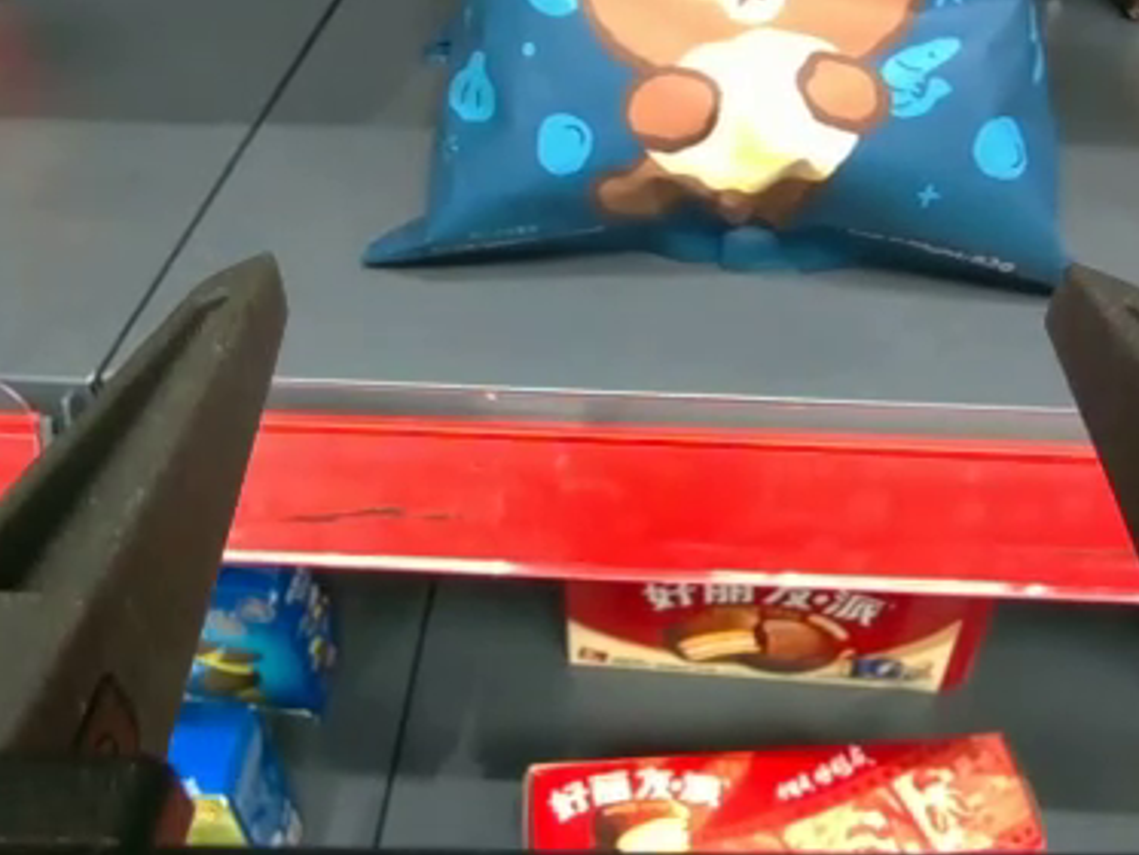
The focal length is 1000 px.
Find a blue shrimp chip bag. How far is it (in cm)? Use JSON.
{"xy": [746, 93], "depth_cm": 24.2}
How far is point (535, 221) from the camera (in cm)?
26.4
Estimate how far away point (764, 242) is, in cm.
27.9
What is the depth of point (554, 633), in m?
0.659
